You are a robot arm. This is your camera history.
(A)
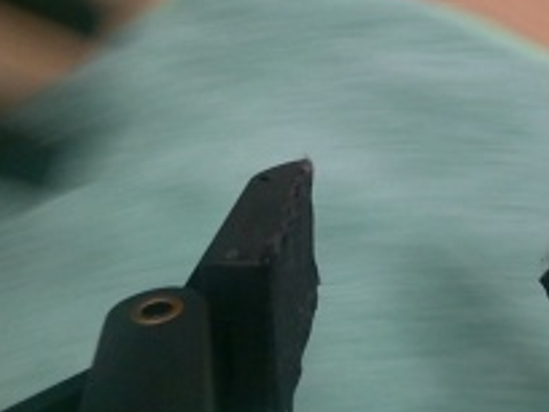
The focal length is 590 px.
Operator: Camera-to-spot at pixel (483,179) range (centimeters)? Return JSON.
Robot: {"estimate_cm": 15.0}
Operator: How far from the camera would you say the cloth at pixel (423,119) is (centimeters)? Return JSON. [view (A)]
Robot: {"estimate_cm": 16.4}
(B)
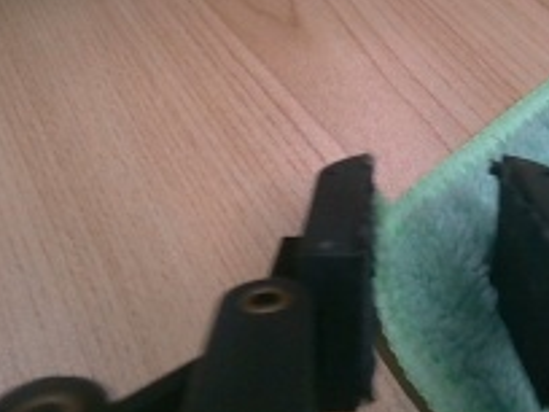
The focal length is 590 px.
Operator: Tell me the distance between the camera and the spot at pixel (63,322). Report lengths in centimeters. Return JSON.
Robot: {"estimate_cm": 11.7}
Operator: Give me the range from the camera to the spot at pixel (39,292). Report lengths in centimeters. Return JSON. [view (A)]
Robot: {"estimate_cm": 16.3}
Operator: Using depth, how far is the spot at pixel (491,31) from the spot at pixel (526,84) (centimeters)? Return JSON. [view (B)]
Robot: {"estimate_cm": 1.8}
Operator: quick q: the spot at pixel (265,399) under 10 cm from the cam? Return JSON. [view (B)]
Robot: {"estimate": true}
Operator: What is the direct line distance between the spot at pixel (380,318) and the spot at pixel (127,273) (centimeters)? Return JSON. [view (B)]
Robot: {"estimate_cm": 5.3}
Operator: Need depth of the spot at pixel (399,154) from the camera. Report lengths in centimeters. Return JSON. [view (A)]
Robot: {"estimate_cm": 16.0}
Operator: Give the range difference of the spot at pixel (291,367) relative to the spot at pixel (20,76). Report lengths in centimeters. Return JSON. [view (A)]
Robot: {"estimate_cm": -12.6}
